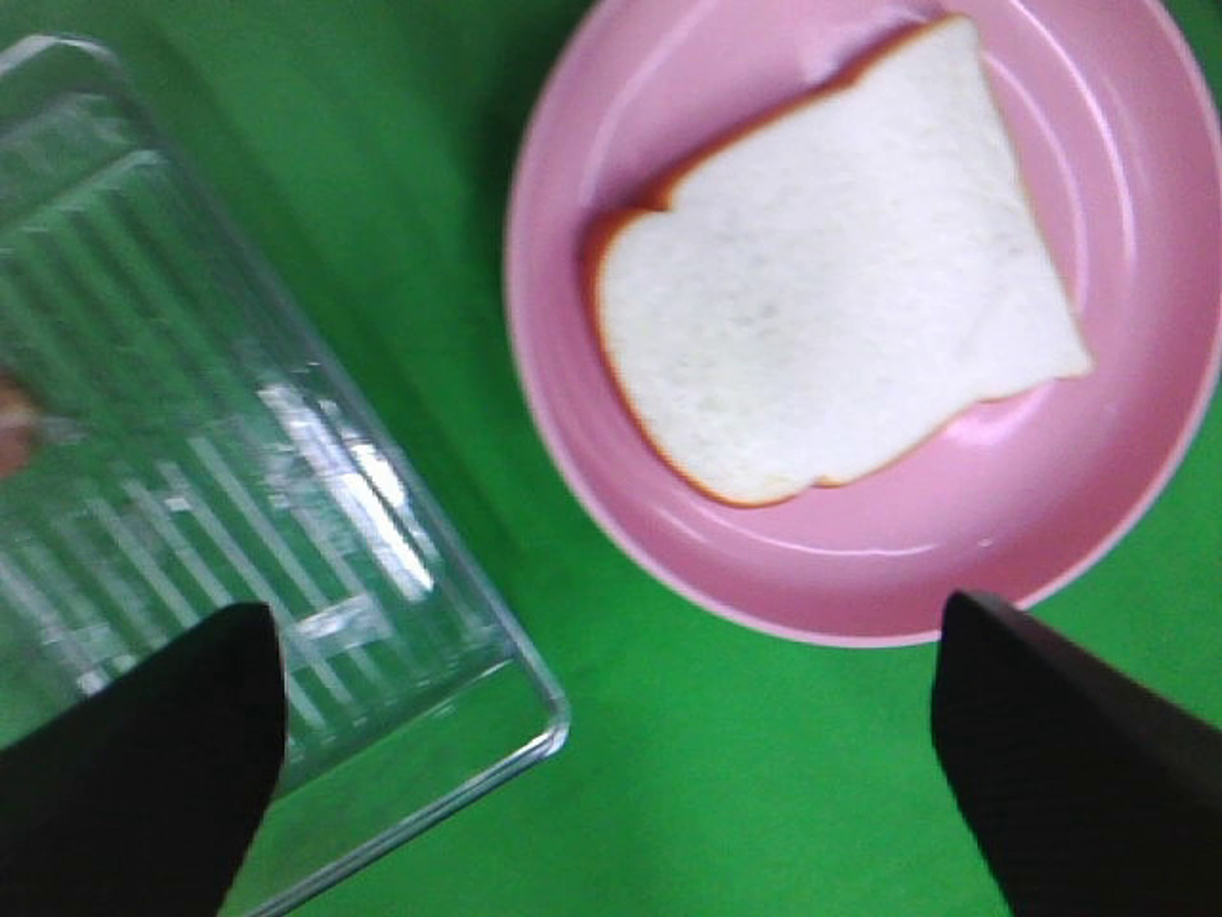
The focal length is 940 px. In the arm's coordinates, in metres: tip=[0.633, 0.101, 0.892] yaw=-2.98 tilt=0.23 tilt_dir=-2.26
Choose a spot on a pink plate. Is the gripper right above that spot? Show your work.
Pink plate: at (1007, 505)
Going straight down, the gripper lands at: (500, 408)
Error right in the image ≈ 0.159 m
Error up in the image ≈ -0.031 m
Image right, in the arm's axes = (cos(yaw), sin(yaw)) = (cos(-2.98), sin(-2.98)) = (-0.987, -0.161)
Image up, in the arm's axes = (-sin(yaw), cos(yaw)) = (0.161, -0.987)
Move = error right · image right + error up · image up = 0.159 · (-0.987, -0.161) + (-0.031) · (0.161, -0.987) = (-0.162, 0.005) m
Goal = tip + move = (0.633, 0.101) + (-0.162, 0.005) = (0.471, 0.106) m
Distance to move = √((-0.162)² + 0.005²) = 0.162 m
Lined up (within 0.02 m)? 0.162 ≥ 0.02, so no
